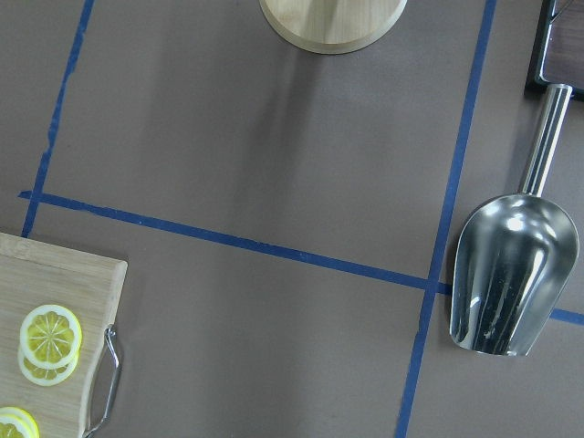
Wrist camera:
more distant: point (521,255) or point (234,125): point (234,125)
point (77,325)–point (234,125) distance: 0.240 metres
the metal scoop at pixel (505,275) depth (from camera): 0.359 metres
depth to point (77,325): 0.391 metres
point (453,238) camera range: 0.398 metres
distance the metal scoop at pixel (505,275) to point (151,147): 0.351 metres
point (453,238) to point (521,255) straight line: 0.060 metres
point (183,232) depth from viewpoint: 0.414 metres
